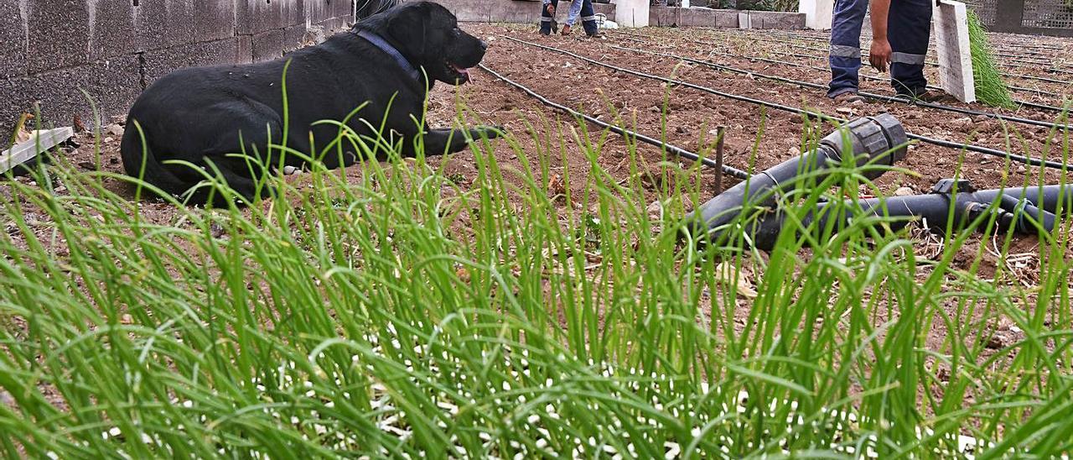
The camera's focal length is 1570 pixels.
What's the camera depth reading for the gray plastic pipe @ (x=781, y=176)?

345 centimeters

